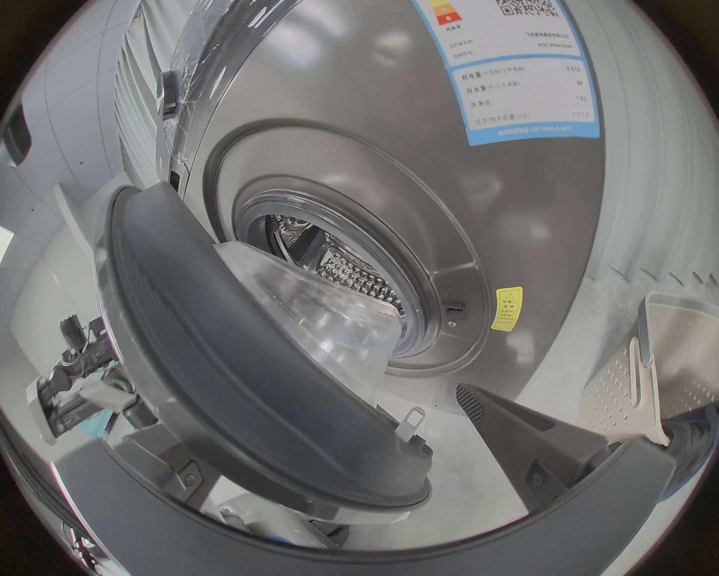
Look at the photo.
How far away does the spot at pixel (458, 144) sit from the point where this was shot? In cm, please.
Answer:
approx. 7.4 centimeters
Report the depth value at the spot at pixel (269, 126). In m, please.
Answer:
approx. 0.108 meters
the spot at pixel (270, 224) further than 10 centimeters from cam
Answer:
yep
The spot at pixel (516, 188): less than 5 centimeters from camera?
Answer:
nope
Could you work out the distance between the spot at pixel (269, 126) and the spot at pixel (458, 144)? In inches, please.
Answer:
approx. 5.0 inches
